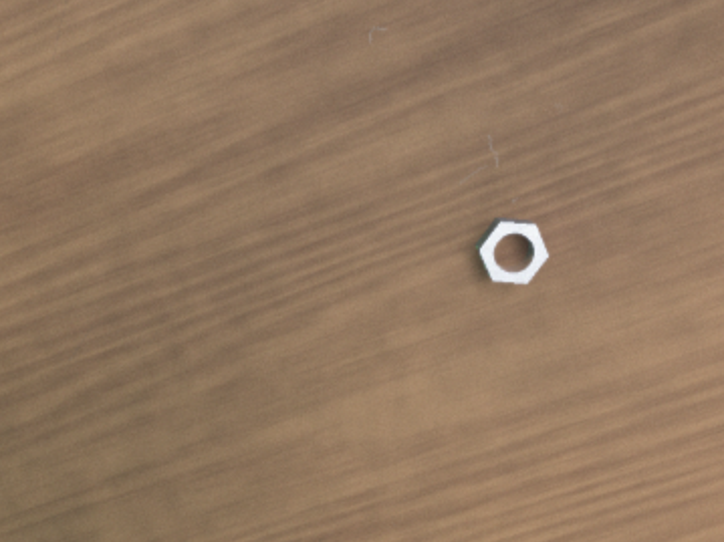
Q1. The nut at (x=521, y=268) is how far from the camera (centimetres)?
A1. 28.4

Q2. Estimate how far from the lens the surface at (x=616, y=351) is. Use centimetres.
A2. 29.6

Q3. Give me the direct distance from the nut at (x=521, y=268) to the surface at (x=99, y=184). Use centimetres.
A3. 11.8

Q4. Estimate the distance that separates the surface at (x=198, y=410) and the surface at (x=176, y=117). Use centimetres.
A4. 8.4

